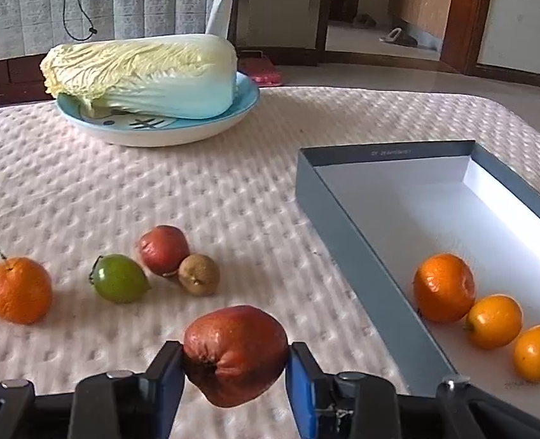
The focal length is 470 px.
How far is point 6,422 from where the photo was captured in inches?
2.86

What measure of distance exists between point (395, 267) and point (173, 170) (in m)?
0.19

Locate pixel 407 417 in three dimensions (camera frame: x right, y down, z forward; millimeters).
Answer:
(30, 41, 92)

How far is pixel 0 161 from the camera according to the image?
14.93 inches

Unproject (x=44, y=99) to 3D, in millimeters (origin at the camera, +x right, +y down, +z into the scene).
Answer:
(-847, -466, 1623)

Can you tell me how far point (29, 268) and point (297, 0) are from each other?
82.97 inches

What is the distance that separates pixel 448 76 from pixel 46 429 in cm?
278.0

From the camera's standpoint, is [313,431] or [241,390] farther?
[241,390]

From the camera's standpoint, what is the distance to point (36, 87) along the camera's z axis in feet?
5.22

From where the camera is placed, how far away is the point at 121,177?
37.0 cm

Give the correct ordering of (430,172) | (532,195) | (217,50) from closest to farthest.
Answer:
(532,195) → (430,172) → (217,50)

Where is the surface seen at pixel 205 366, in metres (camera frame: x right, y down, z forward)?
(-0.019, 0.043, 0.135)

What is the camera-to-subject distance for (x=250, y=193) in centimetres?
36.8

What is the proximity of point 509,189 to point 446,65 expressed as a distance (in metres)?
2.62

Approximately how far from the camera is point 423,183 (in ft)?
1.29

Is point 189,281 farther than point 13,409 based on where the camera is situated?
Yes

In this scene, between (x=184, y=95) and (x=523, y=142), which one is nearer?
(x=184, y=95)

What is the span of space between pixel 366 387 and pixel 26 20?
1.78 m

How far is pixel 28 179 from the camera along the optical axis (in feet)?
1.18

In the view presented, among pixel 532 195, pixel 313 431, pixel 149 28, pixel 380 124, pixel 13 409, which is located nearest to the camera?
pixel 13 409

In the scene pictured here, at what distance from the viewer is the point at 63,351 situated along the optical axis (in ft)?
0.74

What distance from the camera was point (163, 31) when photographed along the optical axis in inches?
63.66

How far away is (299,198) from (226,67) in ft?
0.52
